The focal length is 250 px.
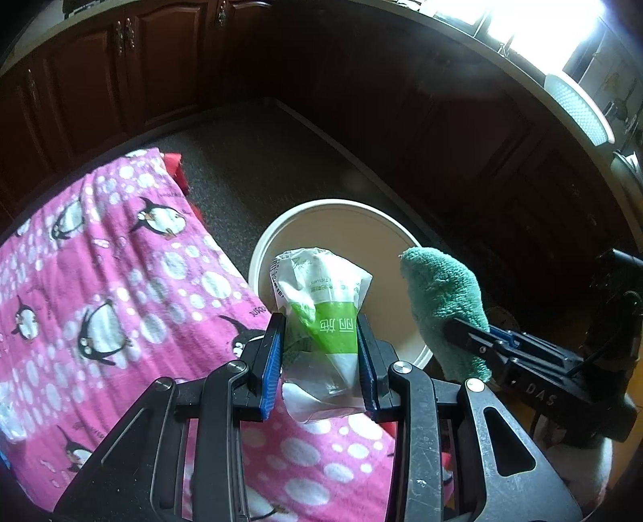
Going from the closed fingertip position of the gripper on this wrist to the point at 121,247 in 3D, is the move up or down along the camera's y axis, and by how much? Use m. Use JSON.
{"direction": "up", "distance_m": 0.048}

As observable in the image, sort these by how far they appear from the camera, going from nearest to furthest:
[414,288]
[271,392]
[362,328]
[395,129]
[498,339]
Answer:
[271,392], [362,328], [498,339], [414,288], [395,129]

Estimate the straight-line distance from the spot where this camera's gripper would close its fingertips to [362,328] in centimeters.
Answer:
3.6

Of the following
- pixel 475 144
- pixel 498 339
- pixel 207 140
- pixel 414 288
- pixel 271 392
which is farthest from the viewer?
pixel 207 140

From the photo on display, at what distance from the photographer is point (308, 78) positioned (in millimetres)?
967

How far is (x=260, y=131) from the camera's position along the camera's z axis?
1.11 meters

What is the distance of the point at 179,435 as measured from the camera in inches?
2.15

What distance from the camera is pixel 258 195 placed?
917 millimetres

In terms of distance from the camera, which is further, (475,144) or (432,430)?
(475,144)

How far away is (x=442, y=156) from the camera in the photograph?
77.3 cm

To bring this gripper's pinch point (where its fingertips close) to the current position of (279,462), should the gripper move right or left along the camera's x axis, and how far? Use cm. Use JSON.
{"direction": "left", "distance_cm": 2.2}

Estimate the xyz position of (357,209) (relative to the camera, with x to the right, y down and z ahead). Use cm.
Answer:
(5.7, -8.0, 35.8)

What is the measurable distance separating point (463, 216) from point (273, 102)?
1192 mm

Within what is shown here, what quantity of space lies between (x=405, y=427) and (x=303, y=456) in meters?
0.10

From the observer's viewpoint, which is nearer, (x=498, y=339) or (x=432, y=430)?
(x=432, y=430)

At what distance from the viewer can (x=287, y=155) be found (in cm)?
106.0

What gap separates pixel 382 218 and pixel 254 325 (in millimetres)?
273

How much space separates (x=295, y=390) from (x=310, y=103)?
130.6cm

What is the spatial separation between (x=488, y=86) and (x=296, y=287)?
0.87m

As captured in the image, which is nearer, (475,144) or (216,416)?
(216,416)

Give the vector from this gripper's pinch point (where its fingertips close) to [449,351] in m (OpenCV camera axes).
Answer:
(0.094, 0.029, 0.022)

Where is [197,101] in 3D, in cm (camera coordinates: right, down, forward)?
(-59.2, -79.2, 91.8)

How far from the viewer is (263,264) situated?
0.29 meters

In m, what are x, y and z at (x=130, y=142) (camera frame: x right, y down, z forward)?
(-0.879, -0.566, 0.809)

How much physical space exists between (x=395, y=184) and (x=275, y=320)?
104.0 cm

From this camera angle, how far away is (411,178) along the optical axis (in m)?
0.93

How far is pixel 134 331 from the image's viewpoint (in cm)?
13.5
